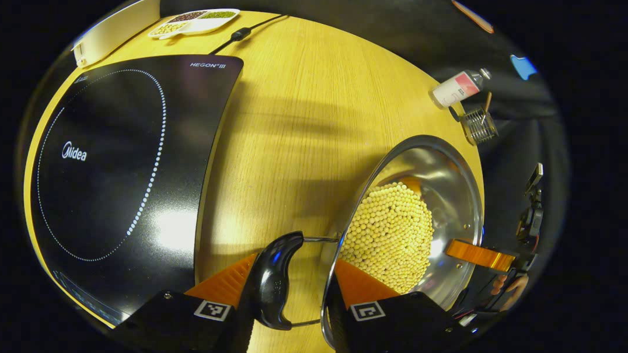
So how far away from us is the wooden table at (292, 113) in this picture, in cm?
18.3 cm
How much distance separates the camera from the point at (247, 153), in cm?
15.6 cm
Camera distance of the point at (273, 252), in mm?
93 mm
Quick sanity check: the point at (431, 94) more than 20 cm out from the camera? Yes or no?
yes
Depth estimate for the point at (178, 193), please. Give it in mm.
94 mm
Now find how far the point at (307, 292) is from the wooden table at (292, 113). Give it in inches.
8.1 in
